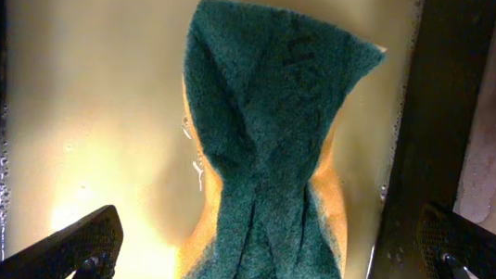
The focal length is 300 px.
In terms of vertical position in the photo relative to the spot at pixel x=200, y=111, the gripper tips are further down.
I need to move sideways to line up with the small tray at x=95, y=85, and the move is 8 centimeters to the left.
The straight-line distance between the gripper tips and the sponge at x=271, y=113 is 3 centimeters.
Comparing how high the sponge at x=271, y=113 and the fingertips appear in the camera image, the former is higher.
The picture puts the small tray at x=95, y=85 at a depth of 13 centimeters.
